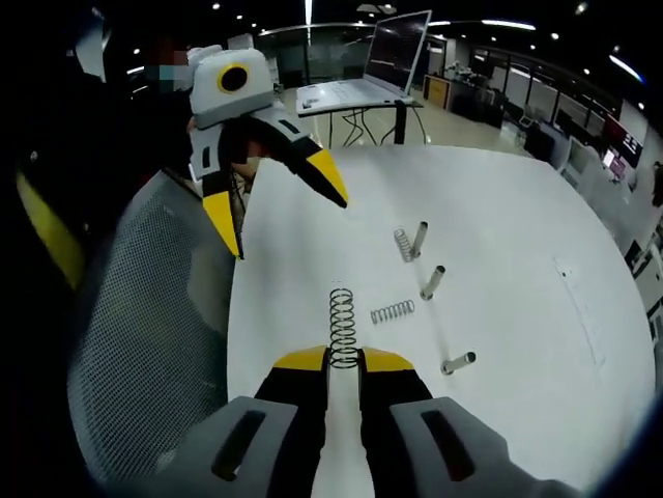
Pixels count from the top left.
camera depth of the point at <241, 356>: 22.4 cm
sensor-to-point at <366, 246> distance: 32.3 cm
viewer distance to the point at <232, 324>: 25.0 cm
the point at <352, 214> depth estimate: 36.7 cm
